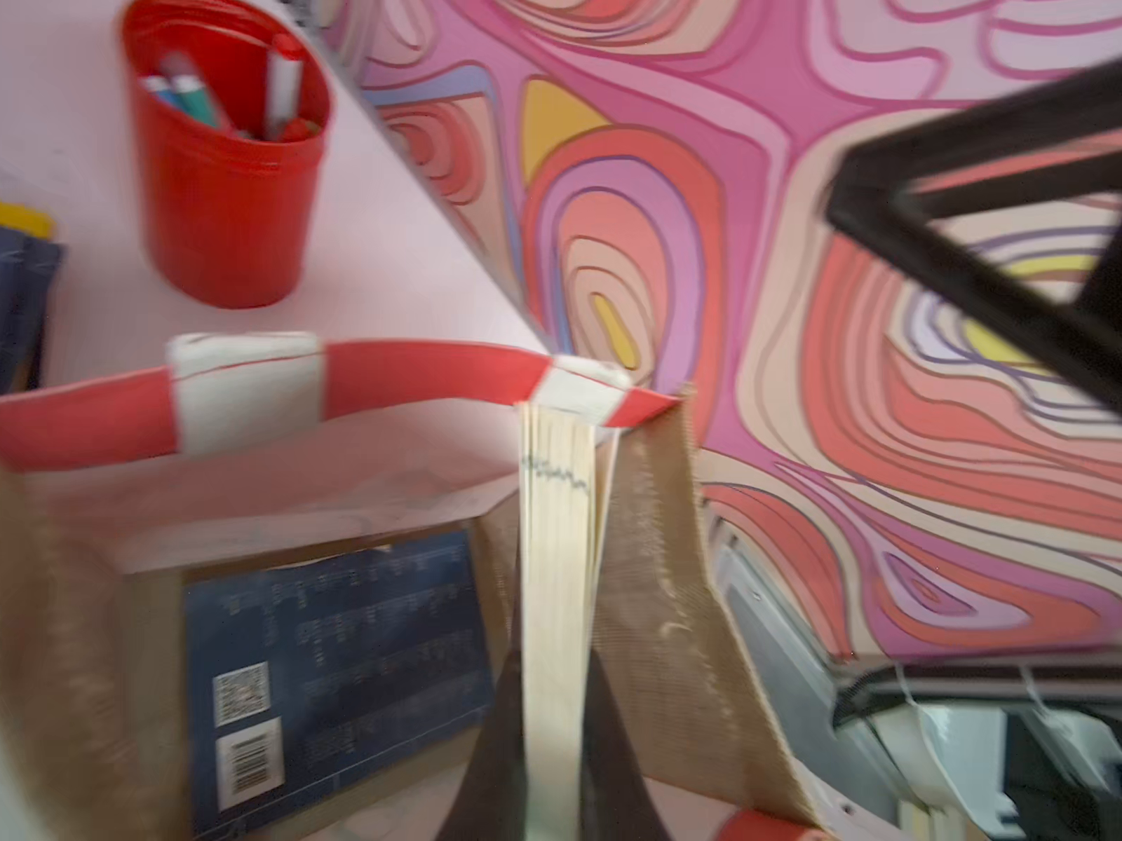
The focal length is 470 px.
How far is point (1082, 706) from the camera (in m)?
0.424
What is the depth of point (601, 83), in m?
0.420
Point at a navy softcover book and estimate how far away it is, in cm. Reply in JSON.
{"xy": [337, 655], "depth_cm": 31.6}
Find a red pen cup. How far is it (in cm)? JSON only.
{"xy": [229, 190], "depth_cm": 27.9}
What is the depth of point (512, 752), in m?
0.069
